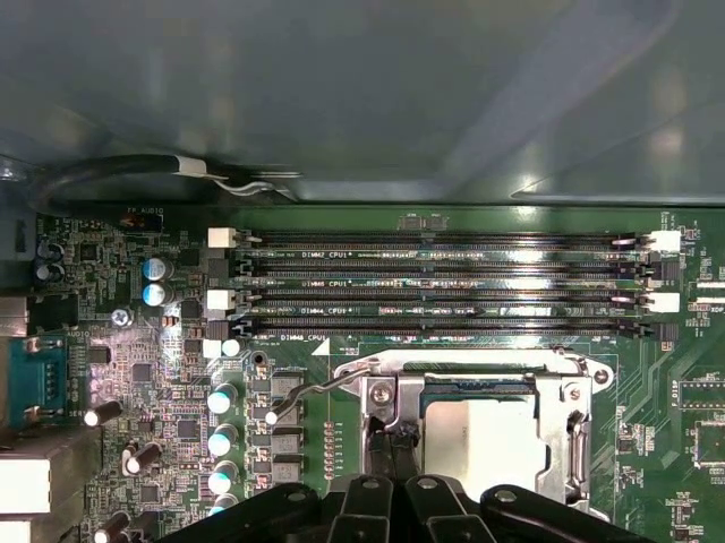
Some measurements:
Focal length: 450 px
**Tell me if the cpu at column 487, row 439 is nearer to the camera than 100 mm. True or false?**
False

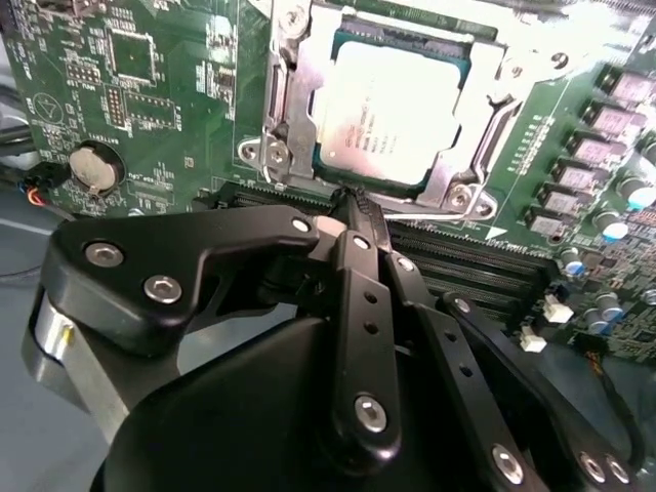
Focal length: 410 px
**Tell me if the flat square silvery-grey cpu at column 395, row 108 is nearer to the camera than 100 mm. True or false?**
False

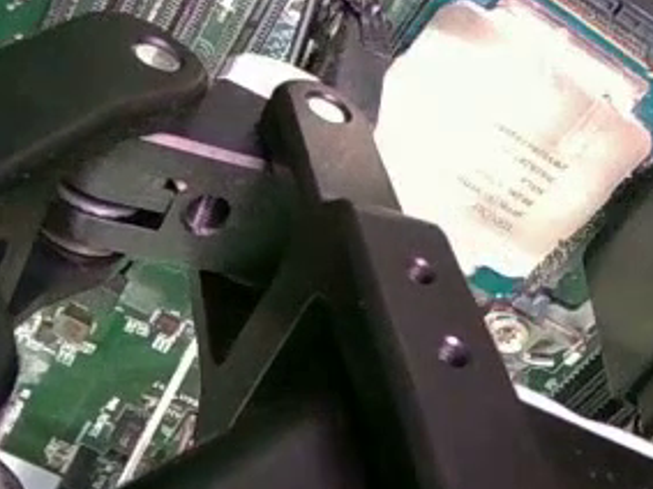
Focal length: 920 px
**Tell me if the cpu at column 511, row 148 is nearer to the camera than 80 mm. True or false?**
False

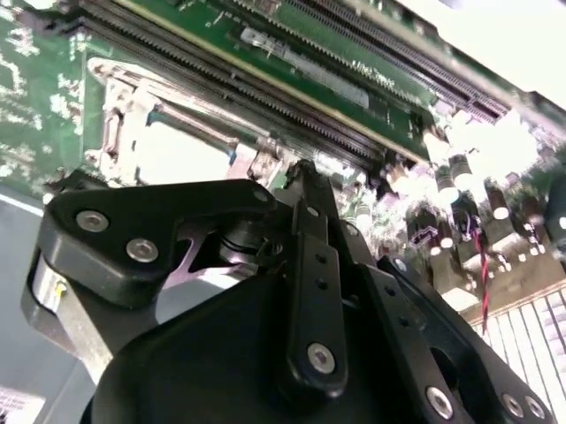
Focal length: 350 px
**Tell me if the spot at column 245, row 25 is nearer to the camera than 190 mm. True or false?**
True

